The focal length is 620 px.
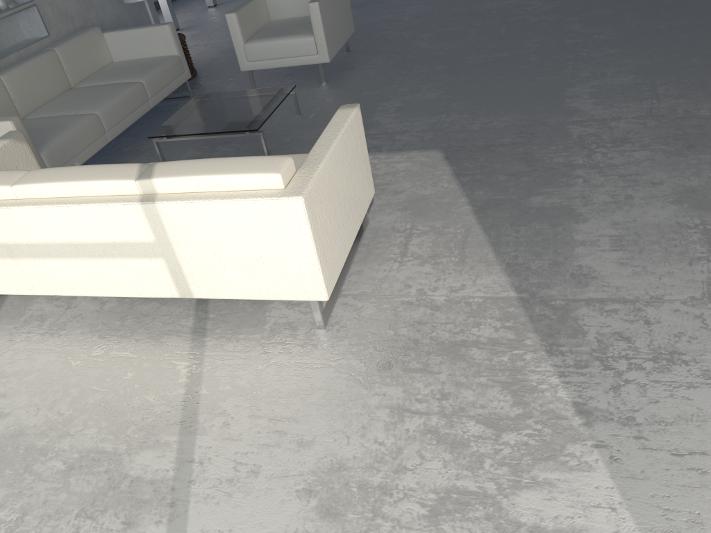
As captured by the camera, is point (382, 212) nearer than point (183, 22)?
Yes

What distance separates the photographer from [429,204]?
2992 millimetres

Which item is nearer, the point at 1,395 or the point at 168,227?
the point at 168,227

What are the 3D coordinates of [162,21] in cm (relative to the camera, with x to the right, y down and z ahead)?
(-248, -314, 791)

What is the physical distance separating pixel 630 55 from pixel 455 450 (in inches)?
134

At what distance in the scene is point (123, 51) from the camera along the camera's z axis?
4914mm

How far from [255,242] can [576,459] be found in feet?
4.05

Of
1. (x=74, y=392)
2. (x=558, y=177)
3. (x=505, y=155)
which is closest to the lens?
(x=74, y=392)

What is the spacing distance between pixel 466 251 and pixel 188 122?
7.40 ft

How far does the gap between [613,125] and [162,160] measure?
276 centimetres

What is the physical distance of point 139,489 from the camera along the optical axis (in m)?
1.90

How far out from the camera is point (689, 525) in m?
1.51

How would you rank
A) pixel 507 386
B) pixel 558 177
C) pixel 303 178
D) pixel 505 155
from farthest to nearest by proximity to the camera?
pixel 505 155 → pixel 558 177 → pixel 303 178 → pixel 507 386

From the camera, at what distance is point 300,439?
1.94 m

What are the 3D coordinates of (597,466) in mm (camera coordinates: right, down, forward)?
(663, 549, 1688)

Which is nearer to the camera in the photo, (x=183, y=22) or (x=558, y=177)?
(x=558, y=177)

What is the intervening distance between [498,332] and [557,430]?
18.1 inches

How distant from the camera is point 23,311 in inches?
112

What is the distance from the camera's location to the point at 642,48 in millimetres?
4184

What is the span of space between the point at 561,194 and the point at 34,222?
2250 millimetres

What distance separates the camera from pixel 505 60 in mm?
4478

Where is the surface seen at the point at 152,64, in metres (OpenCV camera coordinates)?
(-1.53, -1.52, 4.64)

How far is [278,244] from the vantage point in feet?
7.03
